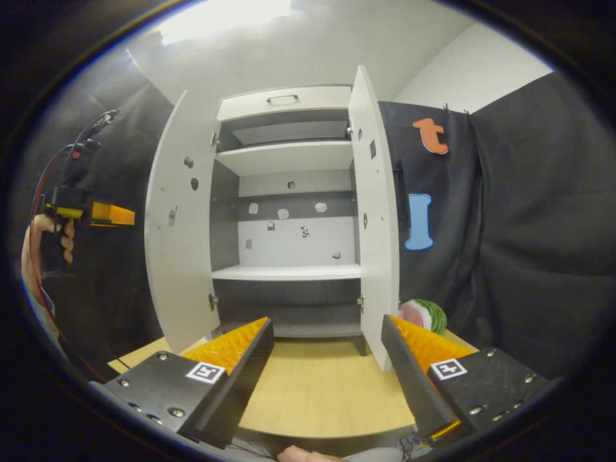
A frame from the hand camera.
Please report the distance between the lens and point (432,355). Reply in plain English.
=> The z-distance from the camera to point (432,355) is 77 millimeters.
Estimate the camera's range to point (451,176). Reply in plain English.
=> The distance between the lens and point (451,176) is 846 millimeters.
Tell me how far into the scene point (339,258) sits, measured from the camera. Reply in plain English.
=> The range from the camera to point (339,258) is 844 millimeters.
